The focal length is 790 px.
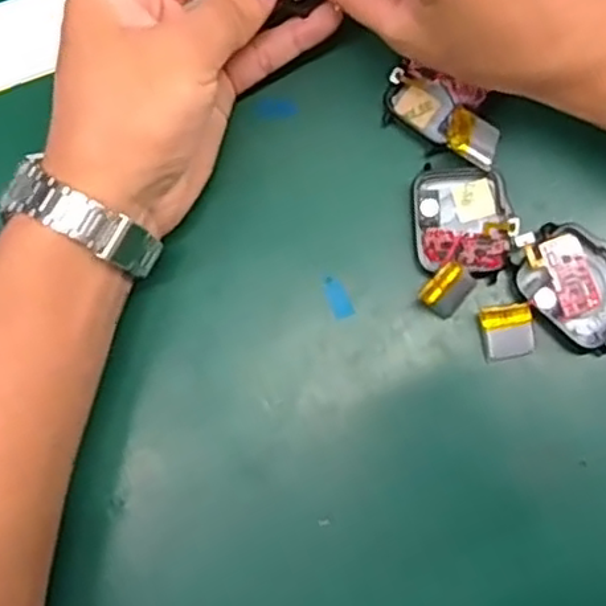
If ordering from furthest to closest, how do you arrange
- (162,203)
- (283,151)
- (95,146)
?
(283,151) → (162,203) → (95,146)

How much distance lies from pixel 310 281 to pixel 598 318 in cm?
11.5

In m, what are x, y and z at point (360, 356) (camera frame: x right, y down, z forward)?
(0.023, 0.020, 0.315)

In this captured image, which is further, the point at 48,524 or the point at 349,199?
the point at 349,199

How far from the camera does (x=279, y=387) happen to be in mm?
317

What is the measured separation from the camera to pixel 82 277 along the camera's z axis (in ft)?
0.911

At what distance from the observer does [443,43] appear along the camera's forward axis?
26.7 cm

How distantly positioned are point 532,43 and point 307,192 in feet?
0.362

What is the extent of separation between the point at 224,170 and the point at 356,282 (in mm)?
72

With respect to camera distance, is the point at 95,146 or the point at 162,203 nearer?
the point at 95,146

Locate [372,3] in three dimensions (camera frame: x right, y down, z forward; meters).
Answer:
(0.026, -0.112, 0.281)

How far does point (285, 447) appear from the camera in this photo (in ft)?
1.019

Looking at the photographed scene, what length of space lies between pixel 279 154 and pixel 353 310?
2.84 inches

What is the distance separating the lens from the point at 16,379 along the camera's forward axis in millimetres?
267

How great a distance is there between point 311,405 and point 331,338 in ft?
0.089

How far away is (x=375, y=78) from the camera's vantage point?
0.322 m

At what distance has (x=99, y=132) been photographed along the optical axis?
26.4cm

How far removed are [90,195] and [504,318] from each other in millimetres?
160

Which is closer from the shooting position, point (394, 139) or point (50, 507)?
point (50, 507)

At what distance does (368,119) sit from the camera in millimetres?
323

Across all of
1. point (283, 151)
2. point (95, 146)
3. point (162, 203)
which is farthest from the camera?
point (283, 151)

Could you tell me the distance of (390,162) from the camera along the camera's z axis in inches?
12.64

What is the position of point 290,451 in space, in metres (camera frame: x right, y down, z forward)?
(-0.004, 0.056, 0.312)
